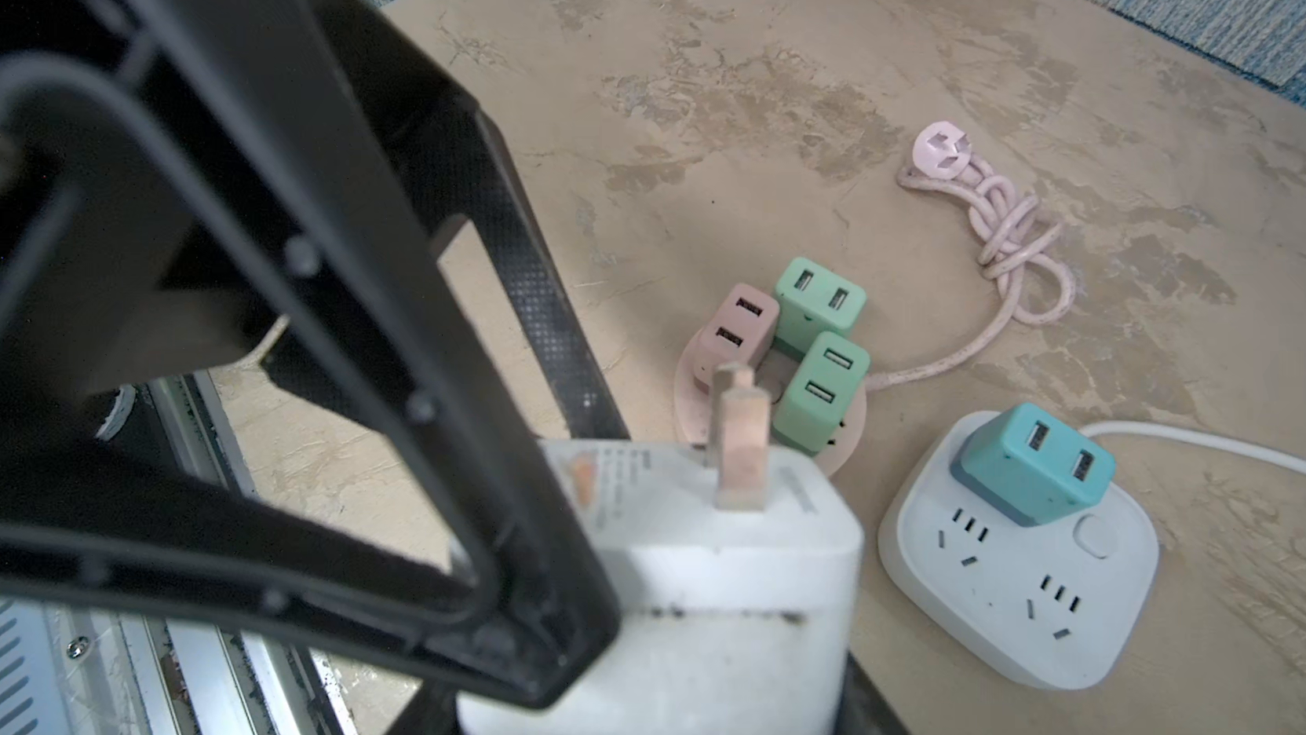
**Question:** Let's figure out how wide the teal cube seen at <820, 299> is. Give it in inches.
**Answer:** 1.5 inches, roughly.

**Question:** How long would a straight line from the teal cube seen at <820, 299> to the white plug seen at <1035, 594> be? Give it in inches.
**Answer:** Just about 6.0 inches.

